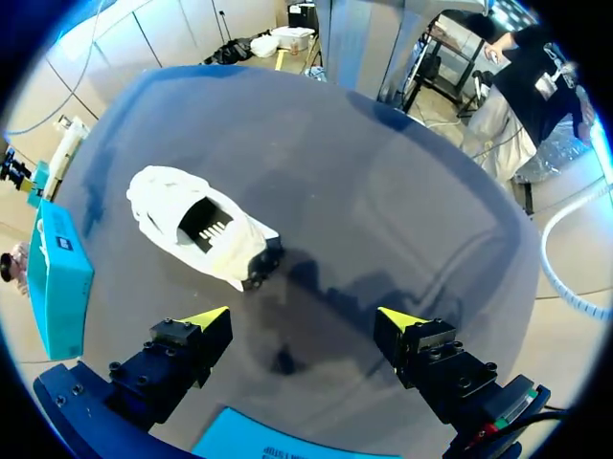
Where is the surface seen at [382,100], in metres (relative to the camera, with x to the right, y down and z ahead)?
(0.334, -0.571, 0.682)

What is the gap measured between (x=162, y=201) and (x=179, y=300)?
0.515ft

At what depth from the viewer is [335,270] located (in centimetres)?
26.9

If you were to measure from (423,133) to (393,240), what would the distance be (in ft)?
0.830

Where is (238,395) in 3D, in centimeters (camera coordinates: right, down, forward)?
(-10.1, 24.5, 22.3)

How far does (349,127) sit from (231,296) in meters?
0.343

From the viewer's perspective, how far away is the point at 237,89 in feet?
1.187

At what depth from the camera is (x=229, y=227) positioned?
0.533ft

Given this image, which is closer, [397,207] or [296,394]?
[296,394]

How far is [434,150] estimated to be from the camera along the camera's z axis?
0.319 metres

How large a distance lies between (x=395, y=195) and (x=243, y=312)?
11.25 inches

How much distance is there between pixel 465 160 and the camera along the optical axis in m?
0.316

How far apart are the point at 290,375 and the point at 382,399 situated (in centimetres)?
15.3

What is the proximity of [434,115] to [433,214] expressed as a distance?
1777mm

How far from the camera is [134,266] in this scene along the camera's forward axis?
0.886 feet

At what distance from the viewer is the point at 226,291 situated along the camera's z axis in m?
0.263

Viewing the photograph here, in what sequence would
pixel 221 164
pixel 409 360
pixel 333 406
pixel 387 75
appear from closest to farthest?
pixel 409 360
pixel 333 406
pixel 221 164
pixel 387 75

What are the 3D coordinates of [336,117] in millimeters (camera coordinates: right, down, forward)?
(61, -221, 333)

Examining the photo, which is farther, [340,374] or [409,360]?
[340,374]

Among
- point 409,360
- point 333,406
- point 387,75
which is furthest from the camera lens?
point 387,75

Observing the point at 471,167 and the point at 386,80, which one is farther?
the point at 386,80

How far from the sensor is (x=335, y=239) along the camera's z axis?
10.98 inches

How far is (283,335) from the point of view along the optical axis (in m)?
0.249
